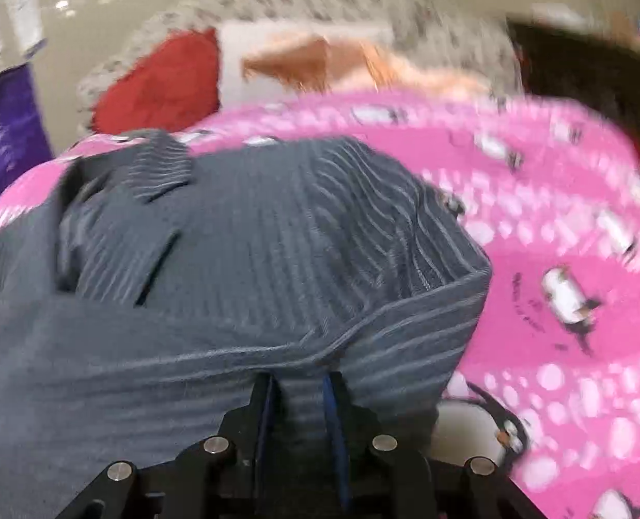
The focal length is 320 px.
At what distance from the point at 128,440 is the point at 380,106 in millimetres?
342

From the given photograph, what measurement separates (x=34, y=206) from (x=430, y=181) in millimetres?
373

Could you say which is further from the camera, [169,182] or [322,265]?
[169,182]

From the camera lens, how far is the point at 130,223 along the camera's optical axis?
0.172m

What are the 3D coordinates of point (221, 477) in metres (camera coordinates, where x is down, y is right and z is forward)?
(0.051, -0.023, 0.060)

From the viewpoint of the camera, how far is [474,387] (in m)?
0.121

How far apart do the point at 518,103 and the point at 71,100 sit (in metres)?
1.224

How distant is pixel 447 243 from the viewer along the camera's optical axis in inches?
5.34

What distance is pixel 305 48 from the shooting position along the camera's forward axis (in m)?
0.478

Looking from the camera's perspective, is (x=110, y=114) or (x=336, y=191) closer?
(x=336, y=191)

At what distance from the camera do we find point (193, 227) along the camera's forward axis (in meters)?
0.169

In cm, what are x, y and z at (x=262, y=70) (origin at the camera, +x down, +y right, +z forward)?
(-38.7, -10.5, 56.0)

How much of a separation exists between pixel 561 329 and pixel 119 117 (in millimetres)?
887

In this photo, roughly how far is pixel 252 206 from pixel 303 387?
101 millimetres

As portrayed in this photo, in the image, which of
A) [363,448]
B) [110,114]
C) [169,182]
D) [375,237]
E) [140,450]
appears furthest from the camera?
[110,114]

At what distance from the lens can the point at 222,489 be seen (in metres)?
0.057

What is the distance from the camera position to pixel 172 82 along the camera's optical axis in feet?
2.043

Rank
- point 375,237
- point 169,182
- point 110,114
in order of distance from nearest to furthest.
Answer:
point 375,237, point 169,182, point 110,114

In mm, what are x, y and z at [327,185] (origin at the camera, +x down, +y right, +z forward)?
(-37, 4, 159)

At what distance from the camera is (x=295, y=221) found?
155mm

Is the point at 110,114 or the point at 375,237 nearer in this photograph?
the point at 375,237

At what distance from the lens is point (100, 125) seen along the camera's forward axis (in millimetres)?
643

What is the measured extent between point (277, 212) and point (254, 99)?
1.772ft
